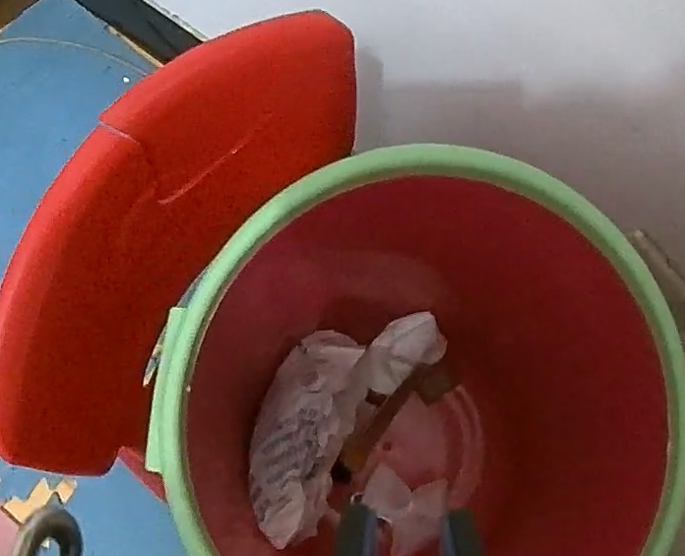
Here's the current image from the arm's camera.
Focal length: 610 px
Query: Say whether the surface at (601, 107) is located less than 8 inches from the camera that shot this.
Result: No.
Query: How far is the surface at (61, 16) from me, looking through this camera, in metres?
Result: 0.774 metres.
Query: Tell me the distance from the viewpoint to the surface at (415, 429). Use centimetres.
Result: 47.7 centimetres.
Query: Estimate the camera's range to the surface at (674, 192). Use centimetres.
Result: 38.5 centimetres.
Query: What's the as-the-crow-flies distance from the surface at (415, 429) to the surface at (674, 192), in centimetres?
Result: 27.6 centimetres.
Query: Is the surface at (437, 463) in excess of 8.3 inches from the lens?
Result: Yes.
